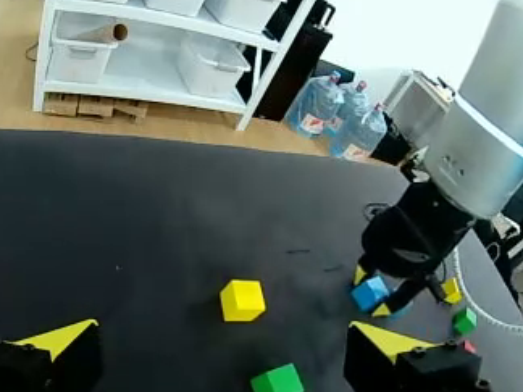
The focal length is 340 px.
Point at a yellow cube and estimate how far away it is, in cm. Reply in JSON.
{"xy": [241, 296], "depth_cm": 30.0}
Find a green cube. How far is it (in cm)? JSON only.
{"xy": [280, 384], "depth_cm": 25.4}
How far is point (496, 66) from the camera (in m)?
0.185
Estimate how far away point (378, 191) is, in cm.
60.6
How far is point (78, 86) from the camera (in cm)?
140.8
